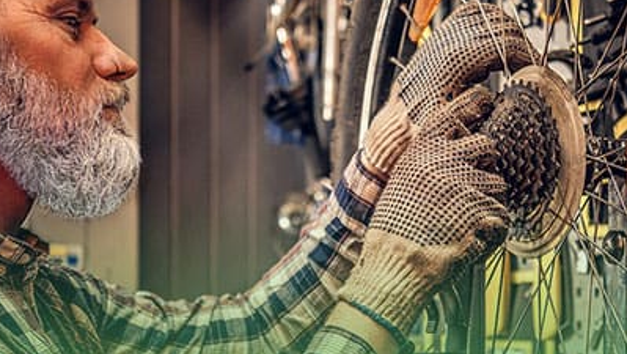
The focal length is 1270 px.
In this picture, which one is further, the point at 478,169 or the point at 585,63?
the point at 585,63

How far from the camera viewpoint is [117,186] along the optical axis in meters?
1.33

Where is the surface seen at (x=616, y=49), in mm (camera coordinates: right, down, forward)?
(397, -167, 1645)

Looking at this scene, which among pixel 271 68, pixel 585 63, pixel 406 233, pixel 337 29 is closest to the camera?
pixel 406 233

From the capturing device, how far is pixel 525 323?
217cm

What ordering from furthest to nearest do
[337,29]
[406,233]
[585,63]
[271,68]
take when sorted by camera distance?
1. [271,68]
2. [337,29]
3. [585,63]
4. [406,233]

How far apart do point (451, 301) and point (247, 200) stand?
2.14 m

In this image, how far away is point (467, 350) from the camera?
136 cm

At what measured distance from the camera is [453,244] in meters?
1.14

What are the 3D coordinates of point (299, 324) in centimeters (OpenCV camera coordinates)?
(-2, 17, 144)

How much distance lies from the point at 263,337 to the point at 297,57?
1639 mm

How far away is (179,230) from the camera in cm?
342

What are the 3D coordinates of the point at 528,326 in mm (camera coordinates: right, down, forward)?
(369, 256, 2161)

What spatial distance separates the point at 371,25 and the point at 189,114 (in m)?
1.76

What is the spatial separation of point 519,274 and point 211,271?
4.78 feet

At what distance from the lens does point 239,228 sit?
3.54 metres

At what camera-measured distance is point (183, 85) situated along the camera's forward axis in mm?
3415

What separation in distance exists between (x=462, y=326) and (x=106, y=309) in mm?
401

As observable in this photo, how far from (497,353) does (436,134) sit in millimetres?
1048

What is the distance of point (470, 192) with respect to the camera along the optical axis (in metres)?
1.16

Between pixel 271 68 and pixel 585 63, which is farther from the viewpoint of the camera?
pixel 271 68

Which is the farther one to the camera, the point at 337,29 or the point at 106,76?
the point at 337,29

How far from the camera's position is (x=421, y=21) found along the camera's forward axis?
1667mm
